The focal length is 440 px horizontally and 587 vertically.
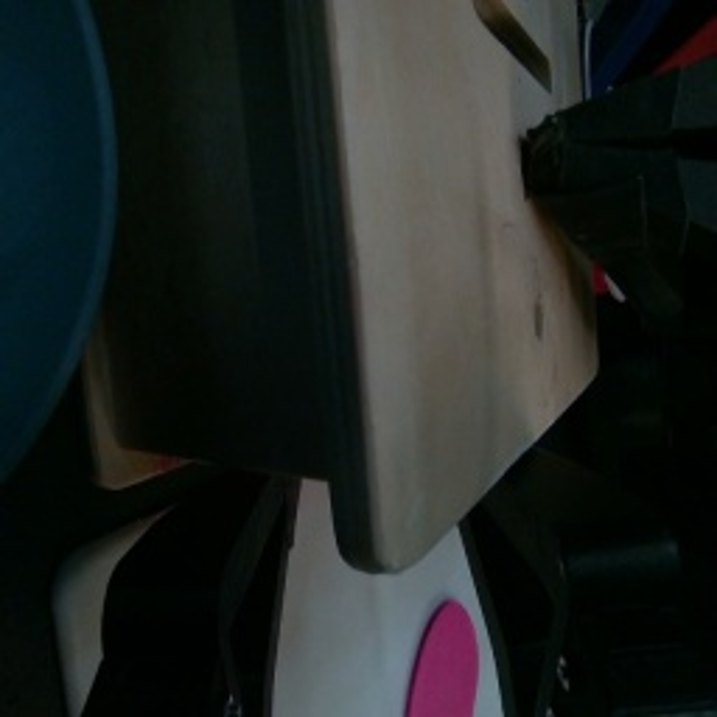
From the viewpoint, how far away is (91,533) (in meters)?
0.129

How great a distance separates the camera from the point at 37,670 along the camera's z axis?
0.116m

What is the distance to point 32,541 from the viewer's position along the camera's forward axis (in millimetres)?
117

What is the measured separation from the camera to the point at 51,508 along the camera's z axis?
0.121 meters

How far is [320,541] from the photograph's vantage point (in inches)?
7.36
